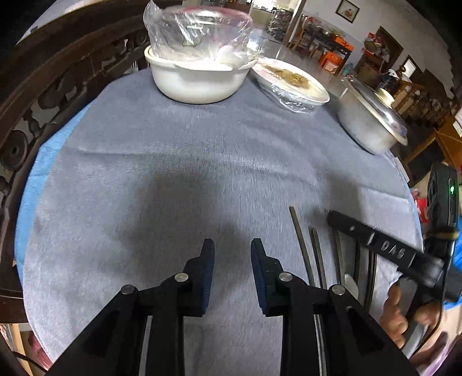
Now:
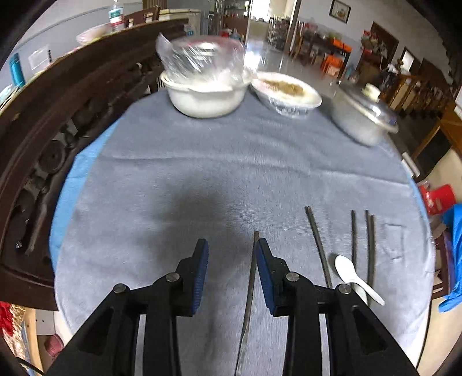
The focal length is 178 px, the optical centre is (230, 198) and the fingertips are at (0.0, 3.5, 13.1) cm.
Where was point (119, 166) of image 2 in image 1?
[85, 162]
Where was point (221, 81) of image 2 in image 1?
[219, 59]
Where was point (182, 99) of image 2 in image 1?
[166, 78]
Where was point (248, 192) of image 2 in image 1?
[242, 206]
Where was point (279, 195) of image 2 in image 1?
[280, 211]
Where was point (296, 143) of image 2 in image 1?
[300, 144]
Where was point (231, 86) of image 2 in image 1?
[231, 66]
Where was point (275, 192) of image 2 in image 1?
[275, 208]
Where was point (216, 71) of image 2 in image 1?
[214, 45]
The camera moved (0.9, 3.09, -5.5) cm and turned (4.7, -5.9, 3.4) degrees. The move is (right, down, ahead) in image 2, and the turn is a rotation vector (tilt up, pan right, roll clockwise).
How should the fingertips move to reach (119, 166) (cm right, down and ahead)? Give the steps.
Match in image 1: (85, 162)
Lens distortion: large, but it mostly cancels out here
Without the rotation = (85, 162) rotated by (-4.7, 5.9, -3.4) degrees = (113, 186)
Parallax in y = 186 - 166 = 20 px
Pixels from centre = 186 - 198 = -12 px
Depth = (focal length · move down - pixels from centre · move ahead) / parallax = (178 · 3.09 - (-12) · (-5.5)) / 20 = (550.02 - 66) / 20 = 484.02 / 20 = 24.2 cm
Right of the camera ≈ -18.0 cm
Down from the camera ≈ -5.2 cm
From the fingertips = (right, down, depth) - fingertips = (-18.0, -5.2, 24.2) - (0.0, 3.5, 13.1) = (-18.0, -8.7, 11.1) cm
Would closing now pinch that exact spot? no
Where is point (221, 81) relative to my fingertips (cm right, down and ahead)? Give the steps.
Match in image 1: (219, 59)
Lens distortion: too large to triangulate
Estimated depth ≈ 23.3 cm
Right of the camera ≈ -1.4 cm
Down from the camera ≈ -18.2 cm
From the fingertips = (right, down, depth) - fingertips = (-1.4, -18.2, 23.3) - (0.0, 3.5, 13.1) = (-1.4, -21.7, 10.2) cm
Would closing now pinch that exact spot? no
